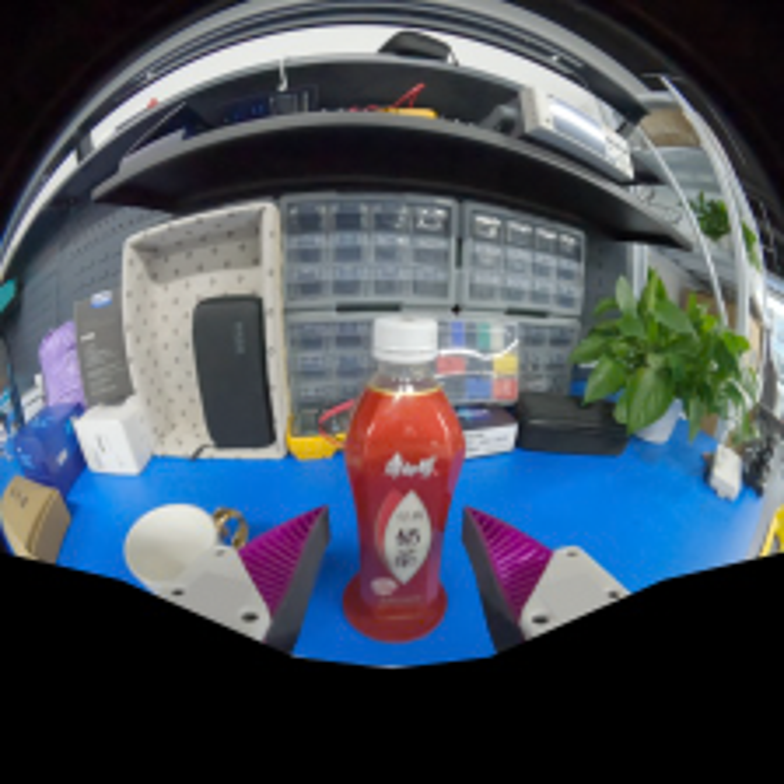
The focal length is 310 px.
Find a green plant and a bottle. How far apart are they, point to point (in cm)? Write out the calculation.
Green plant: at (649, 344), depth: about 34.0 cm
Bottle: at (404, 449), depth: about 13.1 cm
Offset in the image plane: about 40.1 cm
Depth offset = 34.0 - 13.1 = 20.9 cm
Total distance = sqrt(offset in the image plane^2 + depth offset^2) = sqrt(40.1^2 + 20.9^2) = 45.2 cm
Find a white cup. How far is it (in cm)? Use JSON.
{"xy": [166, 540], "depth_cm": 18.1}
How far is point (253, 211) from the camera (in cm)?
30.1
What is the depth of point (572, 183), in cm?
33.4
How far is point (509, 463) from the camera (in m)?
0.421
